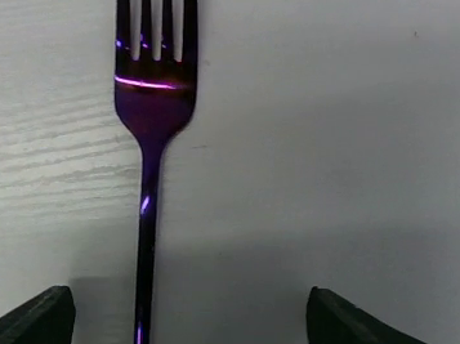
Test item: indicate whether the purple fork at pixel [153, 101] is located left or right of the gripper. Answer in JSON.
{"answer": "left"}

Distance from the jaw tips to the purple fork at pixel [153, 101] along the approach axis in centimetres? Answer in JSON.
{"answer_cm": 4.2}

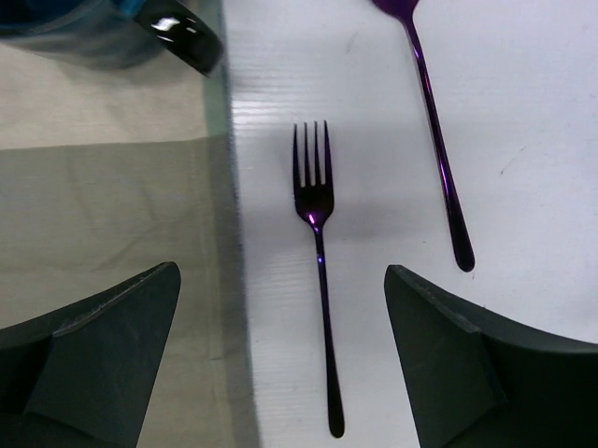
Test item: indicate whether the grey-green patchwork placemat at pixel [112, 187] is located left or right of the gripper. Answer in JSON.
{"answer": "left"}

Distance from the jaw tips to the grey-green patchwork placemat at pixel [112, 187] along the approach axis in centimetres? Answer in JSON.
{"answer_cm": 6.1}

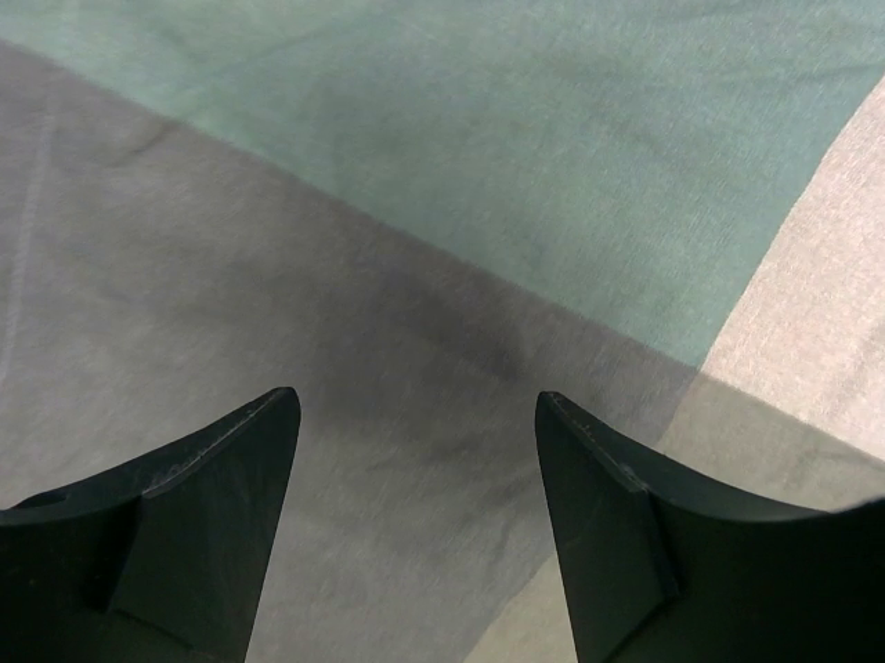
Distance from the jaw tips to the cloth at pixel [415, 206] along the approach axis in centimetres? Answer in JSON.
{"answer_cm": 4.0}

